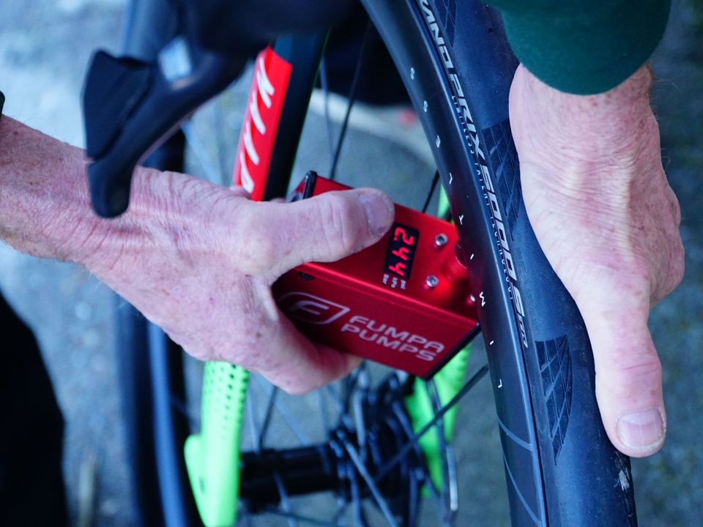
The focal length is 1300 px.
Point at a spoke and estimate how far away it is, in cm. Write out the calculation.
Location: (351, 96)
Endpoints: (331, 177), (370, 22)
Apparent size = √((370 − 331)² + (177 − 22)²) = 160 px
Actual size ≈ 8.2 cm
Distance from the camera = focal length × actual size / apparent size = 1300 × 8.2 / 160 = 66.6 cm
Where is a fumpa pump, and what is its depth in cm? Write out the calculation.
Location: (387, 293)
Endpoints: (286, 274), (475, 311)
Apparent size = √((475 − 286)² + (311 − 274)²) = 193 px
Actual size ≈ 8.1 cm
Distance from the camera = focal length × actual size / apparent size = 1300 × 8.1 / 193 = 54.6 cm
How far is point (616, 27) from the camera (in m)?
0.439
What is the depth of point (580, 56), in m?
0.444
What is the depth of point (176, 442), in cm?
69.8
